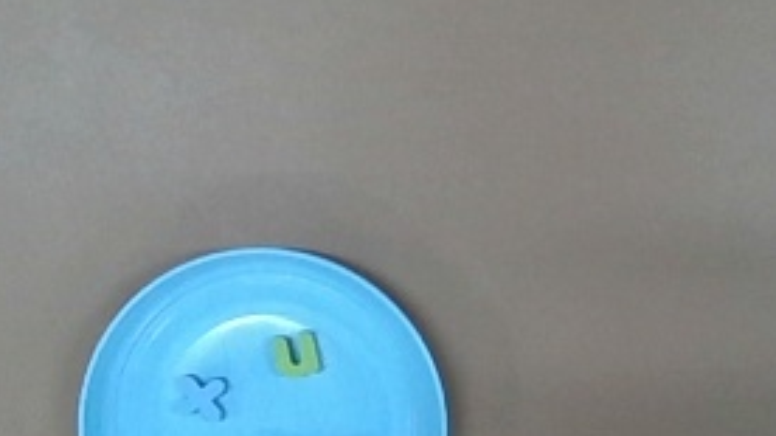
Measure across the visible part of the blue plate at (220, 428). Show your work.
Real size: about 20.2 cm
Endpoints: (80, 428), (451, 428)
Size in the image = 451 - 80 = 371 px
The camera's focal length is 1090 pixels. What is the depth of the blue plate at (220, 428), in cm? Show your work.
Depth = focal length * real size / size in the image = 1090 * 20.2 / 371 = 59.3 cm
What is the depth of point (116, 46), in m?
0.593
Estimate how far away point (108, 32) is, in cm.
59.2
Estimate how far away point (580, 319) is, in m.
0.611
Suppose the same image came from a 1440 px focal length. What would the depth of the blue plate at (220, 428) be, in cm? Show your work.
Depth = focal length * real size / size in the image = 1440 * 20.2 / 371 = 78.4 cm
